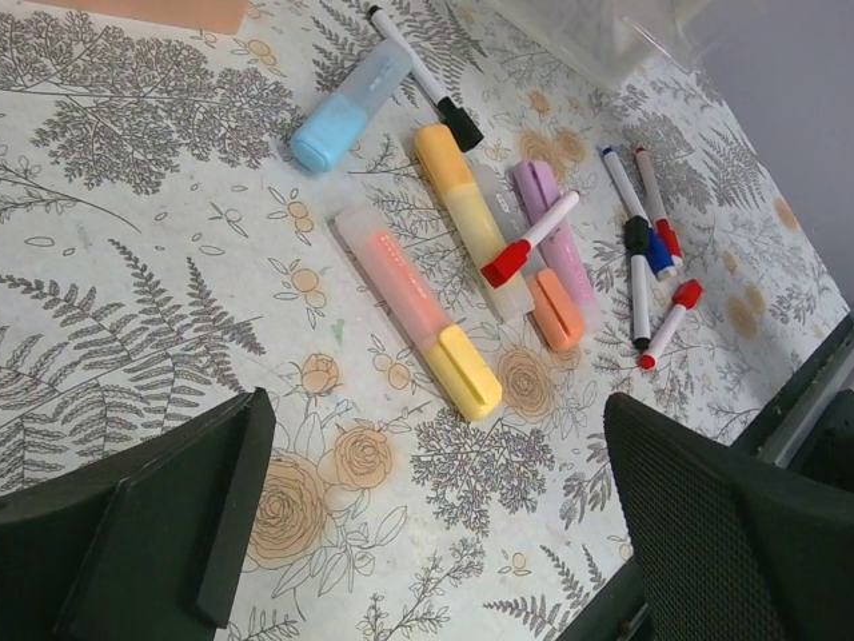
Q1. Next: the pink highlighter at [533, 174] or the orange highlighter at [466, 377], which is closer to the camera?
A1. The orange highlighter is in front.

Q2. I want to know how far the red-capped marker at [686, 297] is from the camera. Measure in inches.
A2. 16.4 in or so.

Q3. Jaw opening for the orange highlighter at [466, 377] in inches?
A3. Just about 0.8 in.

